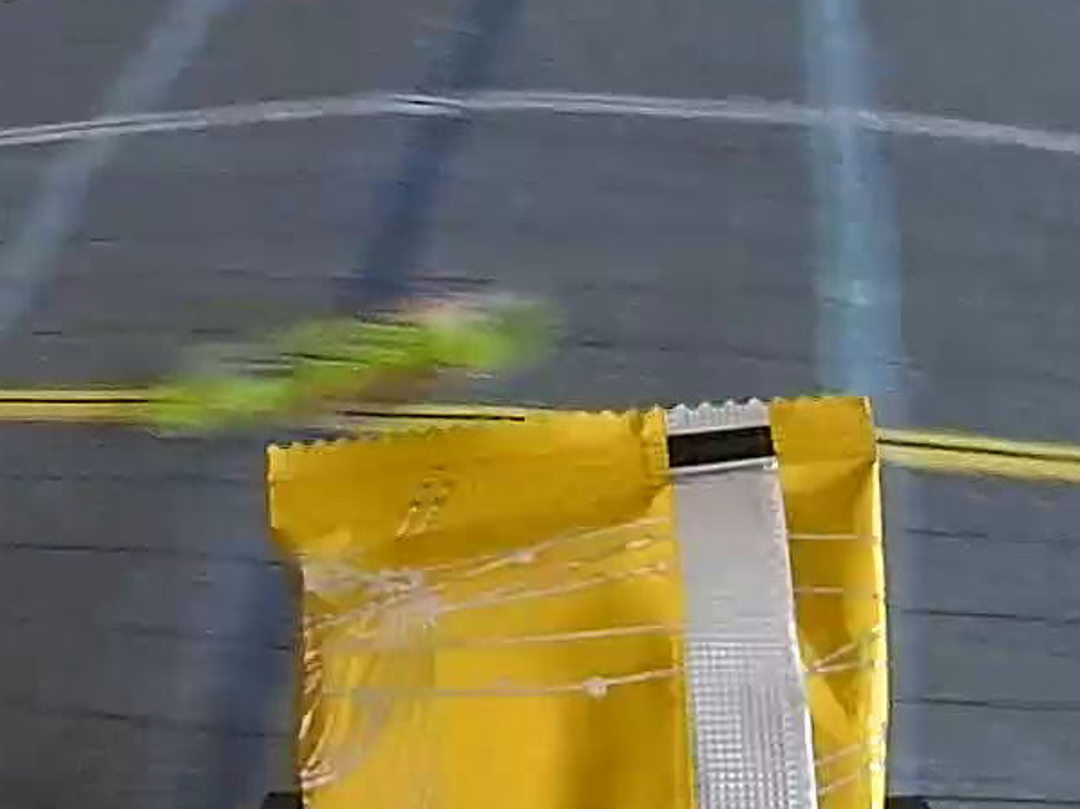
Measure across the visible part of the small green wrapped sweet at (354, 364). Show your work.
Real span: about 8.6 cm
Opposite edges: (148, 411), (547, 321)
Span in pixels = sqrt((547 - 148)^2 + (411 - 321)^2) = 409 px
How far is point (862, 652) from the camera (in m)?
0.116
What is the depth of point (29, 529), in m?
0.203
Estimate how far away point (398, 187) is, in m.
0.259
